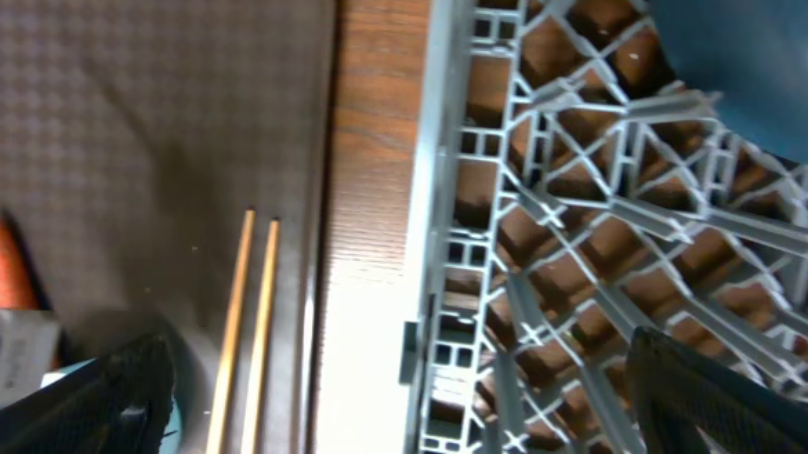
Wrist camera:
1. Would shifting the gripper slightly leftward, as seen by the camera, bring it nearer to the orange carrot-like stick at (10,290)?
yes
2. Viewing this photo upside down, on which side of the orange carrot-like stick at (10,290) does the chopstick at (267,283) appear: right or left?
left
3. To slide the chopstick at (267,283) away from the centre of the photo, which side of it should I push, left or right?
right
